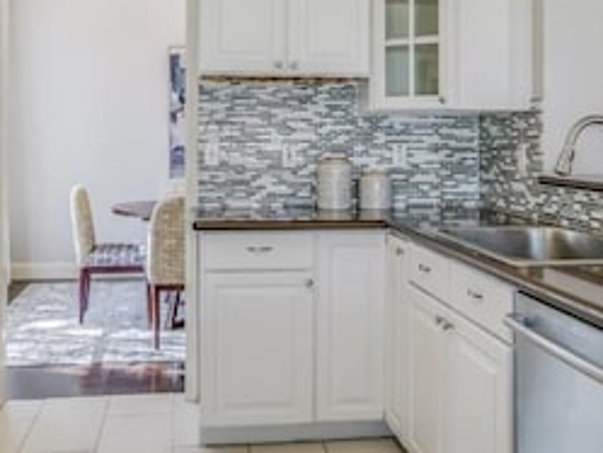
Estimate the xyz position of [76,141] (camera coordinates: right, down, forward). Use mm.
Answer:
(-1844, -704, 6258)

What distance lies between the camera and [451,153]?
12.0 ft

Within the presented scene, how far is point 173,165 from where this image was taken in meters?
6.33

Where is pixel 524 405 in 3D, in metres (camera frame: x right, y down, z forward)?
(0.54, 0.43, 1.96)

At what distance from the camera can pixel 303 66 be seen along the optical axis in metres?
3.24

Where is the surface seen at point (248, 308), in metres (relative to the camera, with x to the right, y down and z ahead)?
(-0.21, 0.31, 3.08)

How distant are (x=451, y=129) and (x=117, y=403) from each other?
1.99 meters

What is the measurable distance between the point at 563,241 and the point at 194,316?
1520mm

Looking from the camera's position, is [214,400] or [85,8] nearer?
[214,400]

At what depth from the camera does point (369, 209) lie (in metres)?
3.37

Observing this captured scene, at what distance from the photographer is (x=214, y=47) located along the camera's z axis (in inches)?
124

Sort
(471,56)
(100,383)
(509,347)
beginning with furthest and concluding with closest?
1. (100,383)
2. (471,56)
3. (509,347)

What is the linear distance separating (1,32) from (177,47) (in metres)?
2.91

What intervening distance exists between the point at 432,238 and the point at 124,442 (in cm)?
151

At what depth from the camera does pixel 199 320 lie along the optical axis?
10.2ft

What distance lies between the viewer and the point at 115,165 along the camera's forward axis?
6.31 meters

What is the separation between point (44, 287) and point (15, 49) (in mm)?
1917

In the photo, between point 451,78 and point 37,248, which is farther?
point 37,248

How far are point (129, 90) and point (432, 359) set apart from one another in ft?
14.3

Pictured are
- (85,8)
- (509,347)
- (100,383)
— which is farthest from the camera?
(85,8)

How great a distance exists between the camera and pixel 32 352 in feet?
14.3

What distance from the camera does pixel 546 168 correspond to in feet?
9.95
